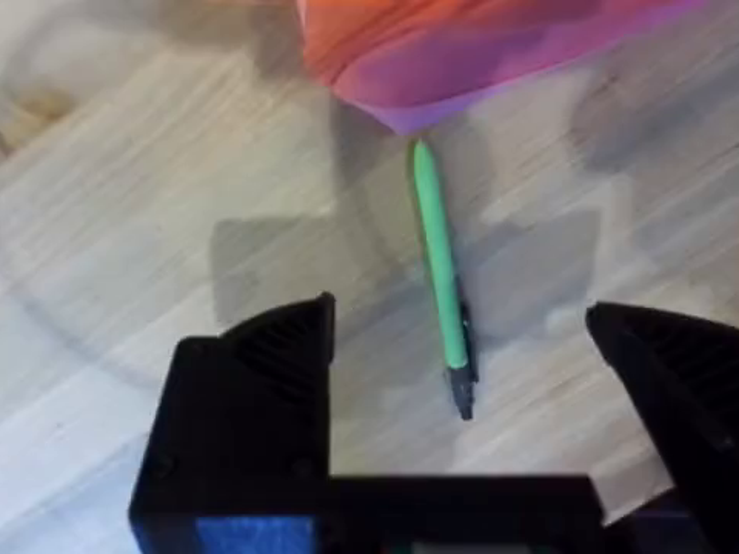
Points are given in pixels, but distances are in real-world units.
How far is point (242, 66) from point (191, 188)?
5.7cm

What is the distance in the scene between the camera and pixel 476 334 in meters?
0.292

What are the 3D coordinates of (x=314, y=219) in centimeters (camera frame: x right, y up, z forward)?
(-2.6, 2.7, 26.2)

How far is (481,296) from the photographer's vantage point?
28.6 centimetres

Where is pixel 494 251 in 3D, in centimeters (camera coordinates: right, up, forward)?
(6.2, 1.3, 28.1)

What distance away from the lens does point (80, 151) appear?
0.236 metres

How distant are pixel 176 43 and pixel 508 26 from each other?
0.138 meters

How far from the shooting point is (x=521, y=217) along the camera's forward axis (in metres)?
0.278

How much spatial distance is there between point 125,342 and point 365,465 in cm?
14.1

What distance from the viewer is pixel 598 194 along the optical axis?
11.08 inches

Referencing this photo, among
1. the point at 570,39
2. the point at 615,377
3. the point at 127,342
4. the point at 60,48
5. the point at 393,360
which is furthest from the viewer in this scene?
the point at 615,377

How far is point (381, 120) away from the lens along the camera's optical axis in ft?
0.775

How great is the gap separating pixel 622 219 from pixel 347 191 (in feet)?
0.456

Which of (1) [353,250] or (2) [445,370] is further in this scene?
(2) [445,370]

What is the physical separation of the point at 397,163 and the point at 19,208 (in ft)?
0.558

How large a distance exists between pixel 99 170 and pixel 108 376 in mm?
99

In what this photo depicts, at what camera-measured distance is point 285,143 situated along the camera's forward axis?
25.1cm

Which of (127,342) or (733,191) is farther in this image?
(733,191)

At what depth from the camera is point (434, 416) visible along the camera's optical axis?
0.302 m

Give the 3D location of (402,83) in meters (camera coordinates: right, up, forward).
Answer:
(0.012, 0.069, 0.202)

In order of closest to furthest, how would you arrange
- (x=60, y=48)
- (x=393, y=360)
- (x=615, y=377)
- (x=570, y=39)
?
(x=570, y=39) → (x=60, y=48) → (x=393, y=360) → (x=615, y=377)

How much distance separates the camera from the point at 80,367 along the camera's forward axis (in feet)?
0.858
